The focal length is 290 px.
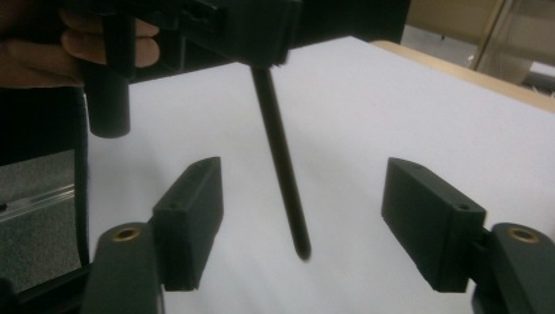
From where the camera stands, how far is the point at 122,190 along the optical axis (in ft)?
0.848

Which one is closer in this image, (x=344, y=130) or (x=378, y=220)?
(x=378, y=220)

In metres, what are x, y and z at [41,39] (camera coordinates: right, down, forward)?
(-0.141, -0.070, 0.168)

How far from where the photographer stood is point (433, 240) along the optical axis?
0.078 m

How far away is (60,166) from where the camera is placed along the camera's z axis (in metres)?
1.197

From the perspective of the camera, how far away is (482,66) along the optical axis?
1253 mm

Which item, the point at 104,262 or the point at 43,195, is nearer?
the point at 104,262

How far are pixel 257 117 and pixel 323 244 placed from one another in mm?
186

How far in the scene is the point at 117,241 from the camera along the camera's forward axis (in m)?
0.066

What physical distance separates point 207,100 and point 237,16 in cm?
30.4

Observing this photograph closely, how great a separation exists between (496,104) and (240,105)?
12.78 inches

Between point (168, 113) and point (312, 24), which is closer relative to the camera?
point (168, 113)

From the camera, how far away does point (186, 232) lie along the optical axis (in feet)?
0.238

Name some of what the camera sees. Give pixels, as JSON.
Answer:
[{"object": "handle", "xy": [282, 164]}]

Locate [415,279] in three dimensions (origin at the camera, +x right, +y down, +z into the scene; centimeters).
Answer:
(9.1, 8.1, 18.6)

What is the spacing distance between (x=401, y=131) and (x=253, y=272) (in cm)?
22.4

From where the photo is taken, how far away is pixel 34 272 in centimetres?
83.9

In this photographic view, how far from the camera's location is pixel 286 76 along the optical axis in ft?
1.420
